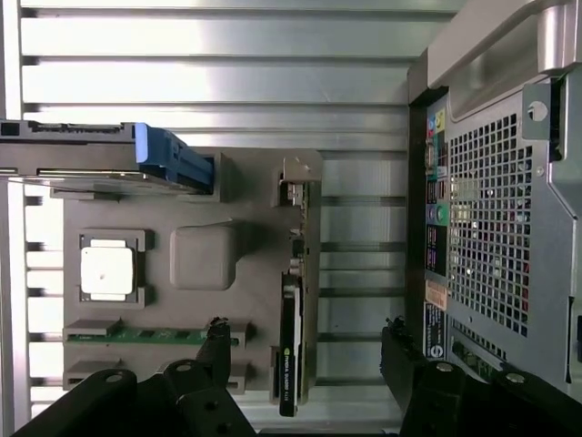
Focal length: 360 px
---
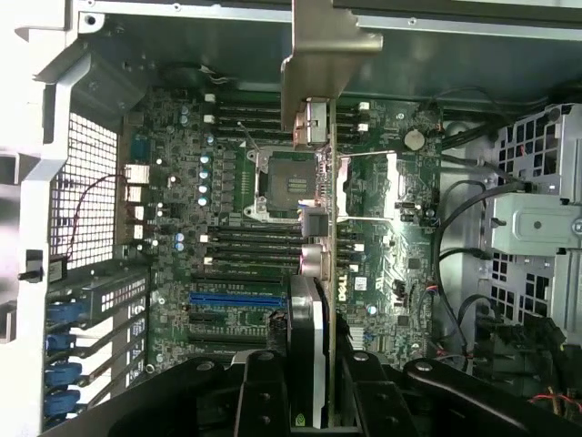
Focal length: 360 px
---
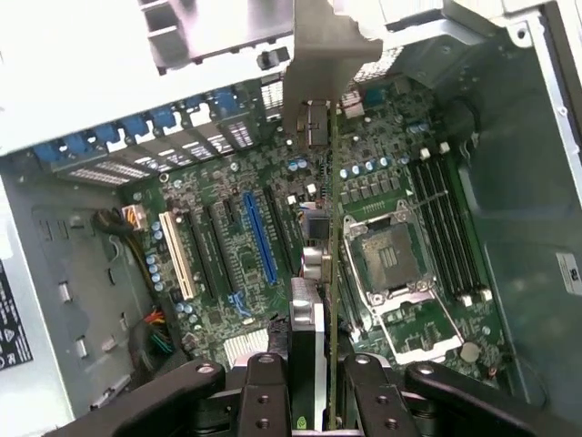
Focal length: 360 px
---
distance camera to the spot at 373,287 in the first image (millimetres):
311
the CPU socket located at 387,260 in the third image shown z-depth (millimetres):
352
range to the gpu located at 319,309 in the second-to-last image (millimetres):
123
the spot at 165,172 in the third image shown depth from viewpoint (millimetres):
351
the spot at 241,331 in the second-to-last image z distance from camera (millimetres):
356
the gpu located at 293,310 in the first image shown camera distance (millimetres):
229
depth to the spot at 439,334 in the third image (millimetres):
354
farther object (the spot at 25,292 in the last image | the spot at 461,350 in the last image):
spot at 461,350 in the last image
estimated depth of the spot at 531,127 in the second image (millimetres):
317
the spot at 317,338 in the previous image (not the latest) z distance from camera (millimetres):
119
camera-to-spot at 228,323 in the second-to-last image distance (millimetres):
356
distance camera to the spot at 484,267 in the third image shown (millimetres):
354
